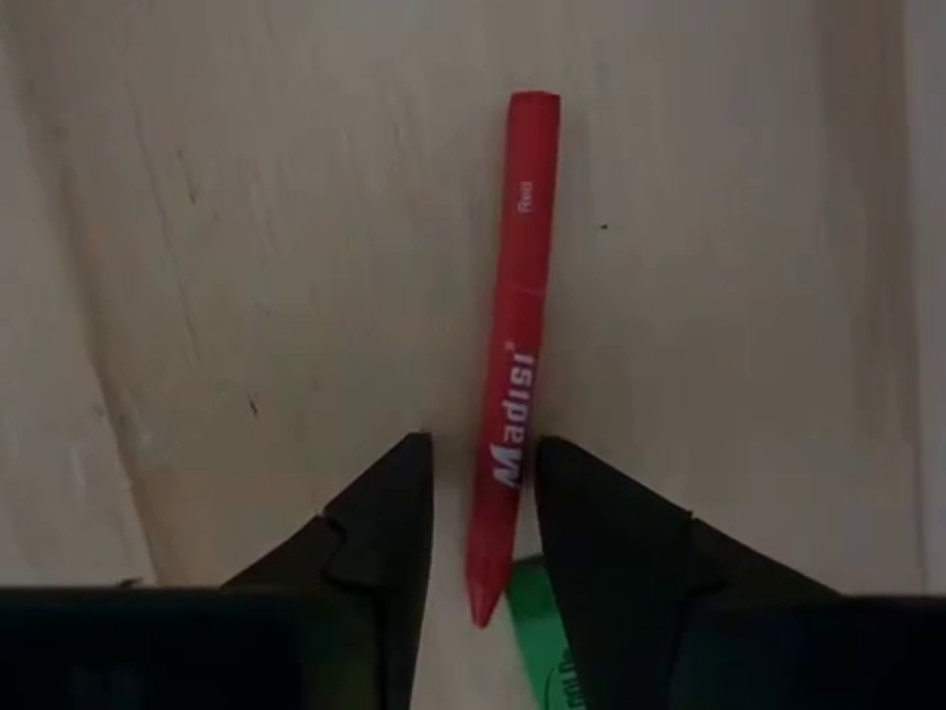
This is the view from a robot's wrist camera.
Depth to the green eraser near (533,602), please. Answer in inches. Approximately 4.5 in
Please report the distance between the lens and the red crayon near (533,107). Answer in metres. Approximately 0.097 m
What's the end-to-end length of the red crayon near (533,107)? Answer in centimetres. Approximately 9.0 cm
